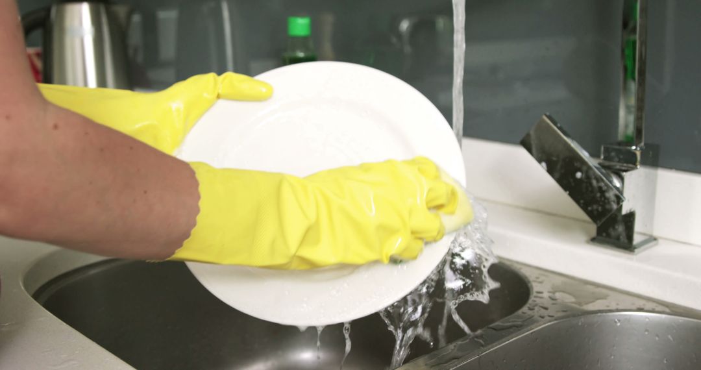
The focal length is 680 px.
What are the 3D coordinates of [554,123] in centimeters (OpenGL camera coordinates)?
(29, 9, -97)

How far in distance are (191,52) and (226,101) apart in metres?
0.97

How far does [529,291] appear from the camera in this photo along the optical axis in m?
0.97

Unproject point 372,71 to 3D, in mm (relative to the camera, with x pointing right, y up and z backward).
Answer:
(30, 149, -896)

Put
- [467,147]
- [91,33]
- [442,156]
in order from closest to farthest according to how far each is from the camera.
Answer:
1. [442,156]
2. [467,147]
3. [91,33]

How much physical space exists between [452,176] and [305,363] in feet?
1.77

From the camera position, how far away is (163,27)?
1.85 metres

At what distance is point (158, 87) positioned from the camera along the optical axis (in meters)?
1.92

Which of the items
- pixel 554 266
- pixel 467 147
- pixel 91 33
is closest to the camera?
pixel 554 266

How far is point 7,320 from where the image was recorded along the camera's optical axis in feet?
2.72

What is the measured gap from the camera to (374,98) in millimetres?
895

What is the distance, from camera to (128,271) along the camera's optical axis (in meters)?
1.18

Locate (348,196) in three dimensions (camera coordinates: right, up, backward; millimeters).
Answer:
(-2, -12, -700)

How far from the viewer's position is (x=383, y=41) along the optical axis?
134 centimetres

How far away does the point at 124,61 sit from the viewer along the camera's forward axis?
1813 millimetres

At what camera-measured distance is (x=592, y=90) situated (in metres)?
1.07

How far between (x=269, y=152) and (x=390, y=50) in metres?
0.52

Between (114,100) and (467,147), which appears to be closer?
(114,100)

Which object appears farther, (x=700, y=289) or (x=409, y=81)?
(x=409, y=81)

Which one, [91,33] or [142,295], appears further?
[91,33]

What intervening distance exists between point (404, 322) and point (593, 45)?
52cm

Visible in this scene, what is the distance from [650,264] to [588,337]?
14 cm

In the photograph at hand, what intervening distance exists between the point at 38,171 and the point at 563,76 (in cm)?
86
